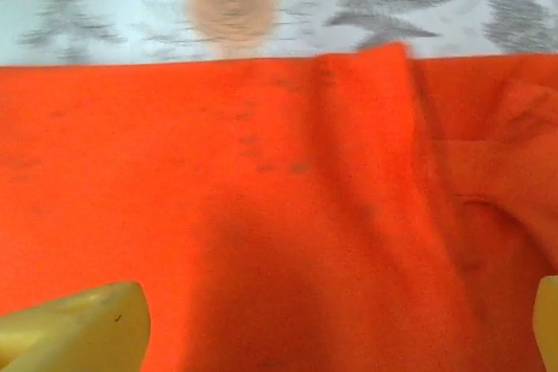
Sideways distance, fingertips to the orange cloth at pixel [298, 198] (metres)? Just the number. Positive means right.
-0.015

Is the orange cloth at pixel [298, 198] still farther away than 0.19 m along the line the tool tip is pointing?
no

